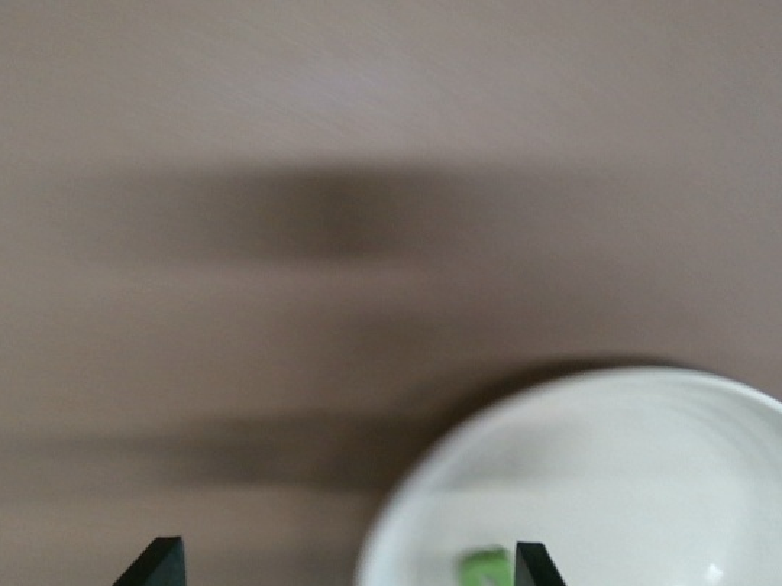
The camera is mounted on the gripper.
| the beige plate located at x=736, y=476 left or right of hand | Right. |
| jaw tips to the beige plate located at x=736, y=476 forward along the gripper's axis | 5.9 centimetres. |
